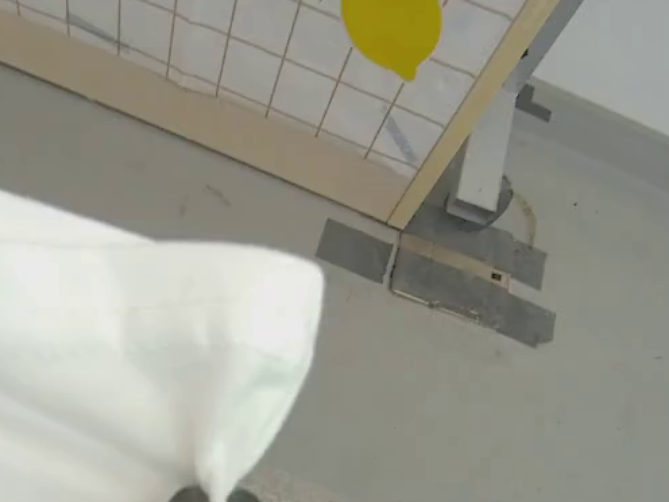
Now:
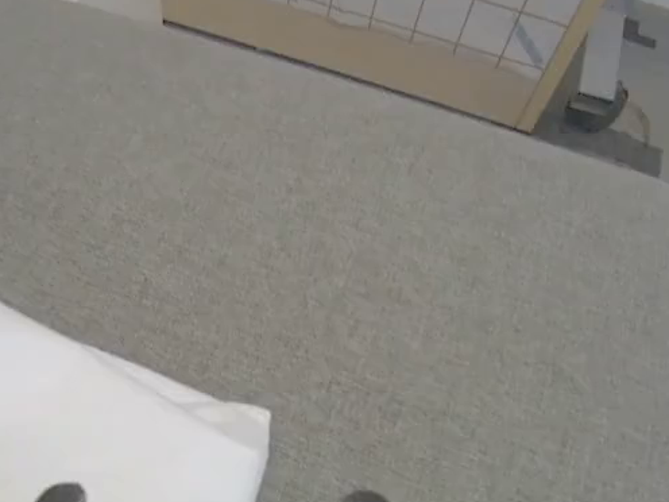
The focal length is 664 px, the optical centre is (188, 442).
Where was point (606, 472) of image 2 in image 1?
out of view
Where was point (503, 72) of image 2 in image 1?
[372, 164]
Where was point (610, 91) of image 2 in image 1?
[492, 199]
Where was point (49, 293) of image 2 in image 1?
out of view
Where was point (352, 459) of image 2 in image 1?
out of view
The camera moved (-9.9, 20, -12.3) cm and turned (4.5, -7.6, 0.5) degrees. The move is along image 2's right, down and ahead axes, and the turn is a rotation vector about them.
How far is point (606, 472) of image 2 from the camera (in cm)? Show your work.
Match in image 1: out of view, so can't triangulate
Estimated depth ≈ 21.9 cm
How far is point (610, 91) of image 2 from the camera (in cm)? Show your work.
Match in image 1: (492, 199)
Lens distortion: too large to triangulate
Estimated depth ≈ 70.5 cm
